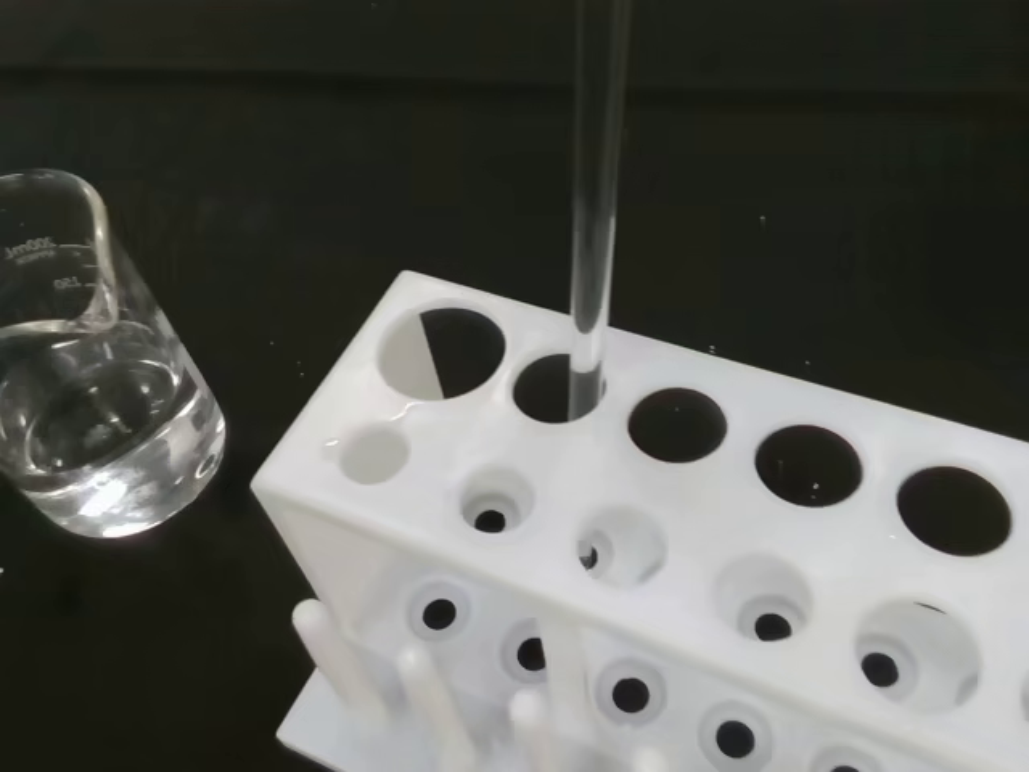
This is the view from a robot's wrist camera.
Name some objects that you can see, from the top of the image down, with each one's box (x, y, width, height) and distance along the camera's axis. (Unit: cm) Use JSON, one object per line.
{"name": "clear glass beaker", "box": [0, 170, 225, 367], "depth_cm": 29.8}
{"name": "white plastic test tube rack", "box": [254, 273, 775, 499], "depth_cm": 19.2}

